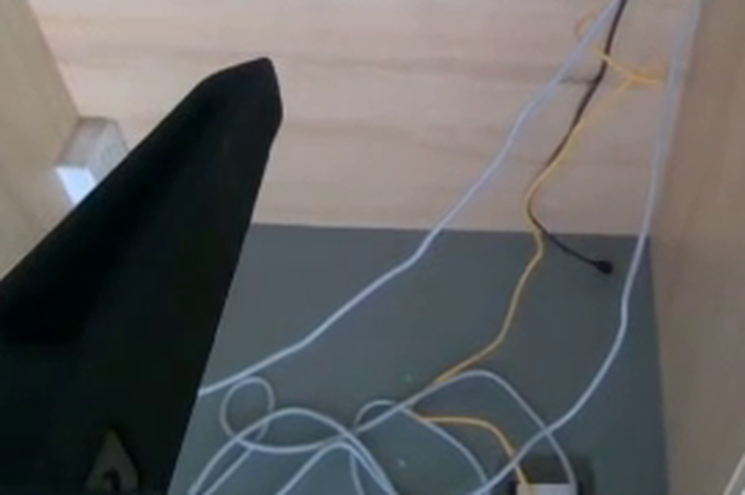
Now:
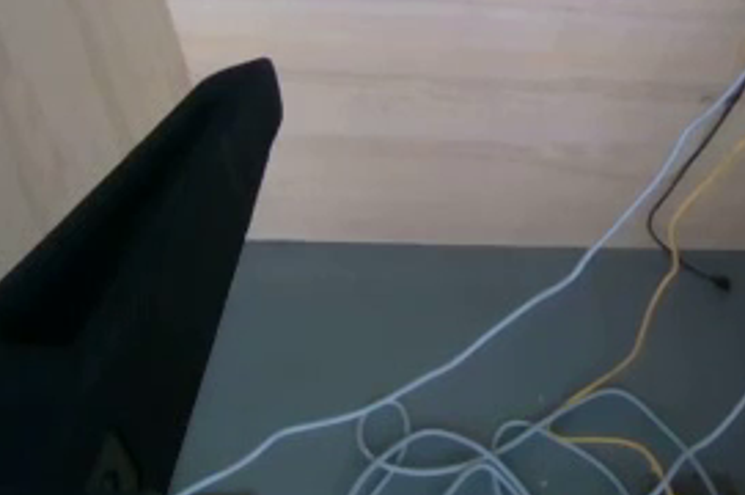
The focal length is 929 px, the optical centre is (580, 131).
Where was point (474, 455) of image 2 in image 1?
[333, 433]
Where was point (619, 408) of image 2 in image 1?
[485, 389]
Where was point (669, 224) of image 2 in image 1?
[544, 207]
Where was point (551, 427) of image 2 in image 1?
[414, 407]
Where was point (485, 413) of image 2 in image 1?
[351, 392]
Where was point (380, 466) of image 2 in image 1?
[239, 442]
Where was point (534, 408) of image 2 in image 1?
[400, 388]
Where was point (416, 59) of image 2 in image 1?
[273, 37]
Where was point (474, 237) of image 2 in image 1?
[359, 218]
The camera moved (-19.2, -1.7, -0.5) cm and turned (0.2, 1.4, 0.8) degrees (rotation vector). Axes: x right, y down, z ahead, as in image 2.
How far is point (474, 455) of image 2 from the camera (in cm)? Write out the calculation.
In image 1: (333, 433)
Lens distortion: small
Without the rotation = (333, 433) rotated by (-0.2, -1.4, -0.8) degrees = (313, 442)
Disparity in x = 313 − 474 = -161 px
Pixels from centre = 313 − 580 = -267 px
Depth = (focal length × move right − pixels from centre × move ahead) ÷ disparity = (929 × (-19.2) − (-267) × (-0.5)) ÷ (-161) = (-17836.8 − 133.5) ÷ (-161) = -17970.3 ÷ (-161) = 111.6 cm
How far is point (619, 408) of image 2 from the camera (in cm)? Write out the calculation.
In image 1: (485, 389)
Lens distortion: small
Without the rotation = (485, 389) rotated by (-0.2, -1.4, -0.8) degrees = (466, 395)
Disparity in x = 466 − 619 = -153 px
Pixels from centre = 466 − 580 = -114 px
Depth = (focal length × move right − pixels from centre × move ahead) ÷ disparity = (929 × (-19.2) − (-114) × (-0.5)) ÷ (-153) = (-17836.8 − 57) ÷ (-153) = -17893.8 ÷ (-153) = 117.0 cm
